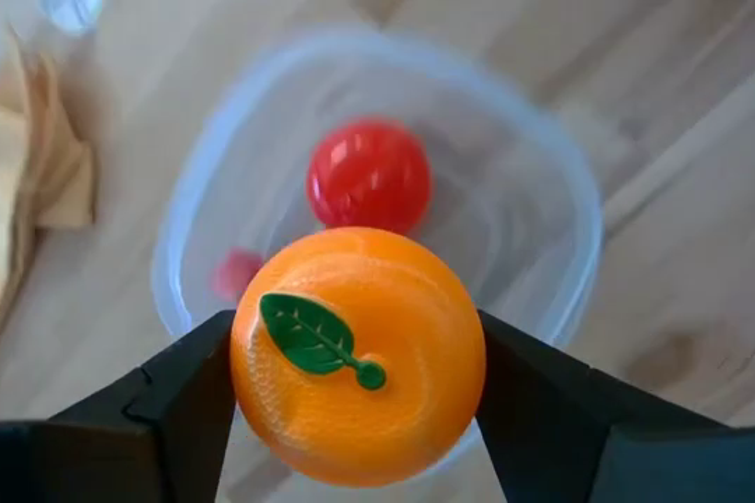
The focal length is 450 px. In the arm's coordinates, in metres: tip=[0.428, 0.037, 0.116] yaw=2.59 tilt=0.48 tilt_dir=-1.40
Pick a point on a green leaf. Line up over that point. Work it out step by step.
Green leaf: pixel (309, 334)
Spot straight below the gripper: (360, 335)
Error right in the picture ≈ 0.000 m
Error up in the picture ≈ 0.006 m
Picture right, in the arm's axes = (cos(yaw), sin(yaw)) = (cos(2.59), sin(2.59)) = (-0.852, 0.524)
Picture up, in the arm's axes = (-sin(yaw), cos(yaw)) = (-0.524, -0.852)
Move = error right · picture right + error up · picture up = 0.000 · (-0.852, 0.524) + 0.006 · (-0.524, -0.852) = (-0.003, -0.005) m
New position = tip + move = (0.428, 0.037) + (-0.003, -0.005) = (0.425, 0.032) m
Length of the move = √((-0.003)² + (-0.005)²) = 0.006 m
Lined up before moving (within 0.02 m)? 0.006 < 0.02, so yes
